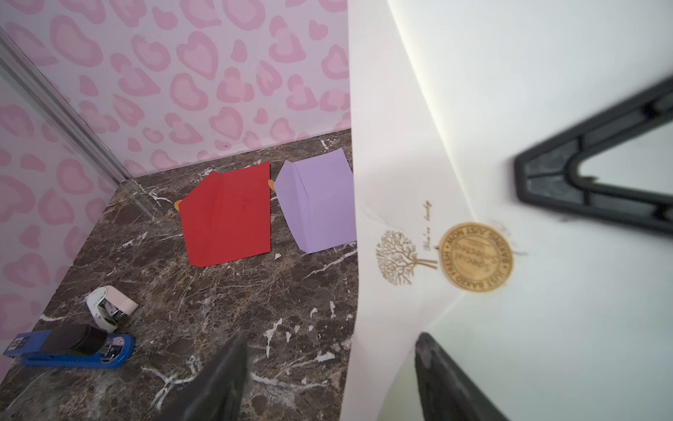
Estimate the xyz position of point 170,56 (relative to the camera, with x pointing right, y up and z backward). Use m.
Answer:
(-0.305, 0.265, -0.433)

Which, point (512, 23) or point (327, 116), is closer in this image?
point (512, 23)

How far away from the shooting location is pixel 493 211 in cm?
8.4

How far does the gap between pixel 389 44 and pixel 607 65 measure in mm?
65

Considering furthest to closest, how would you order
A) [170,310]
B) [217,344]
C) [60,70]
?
[60,70] > [170,310] > [217,344]

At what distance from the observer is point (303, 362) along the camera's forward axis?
0.279 metres

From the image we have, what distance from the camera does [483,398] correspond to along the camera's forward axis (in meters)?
0.067

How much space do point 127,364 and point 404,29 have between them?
432 millimetres

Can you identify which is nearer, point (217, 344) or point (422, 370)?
point (422, 370)

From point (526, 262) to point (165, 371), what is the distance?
377mm

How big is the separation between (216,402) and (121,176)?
689 millimetres

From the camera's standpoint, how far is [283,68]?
0.481 m

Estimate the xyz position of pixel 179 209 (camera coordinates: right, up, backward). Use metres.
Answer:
(-0.271, 0.001, -0.409)

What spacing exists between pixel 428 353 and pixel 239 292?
1.026 feet

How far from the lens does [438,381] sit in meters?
0.079

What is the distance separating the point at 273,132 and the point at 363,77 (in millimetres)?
506

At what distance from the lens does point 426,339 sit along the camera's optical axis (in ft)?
0.299

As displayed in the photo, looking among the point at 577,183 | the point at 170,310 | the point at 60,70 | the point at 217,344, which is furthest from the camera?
the point at 60,70

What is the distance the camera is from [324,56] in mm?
482

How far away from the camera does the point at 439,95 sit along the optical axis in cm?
9.2

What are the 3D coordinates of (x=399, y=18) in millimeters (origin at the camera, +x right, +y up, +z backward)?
(24, 68, -92)

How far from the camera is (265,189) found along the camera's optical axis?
0.463 metres

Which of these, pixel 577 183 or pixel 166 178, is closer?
pixel 577 183
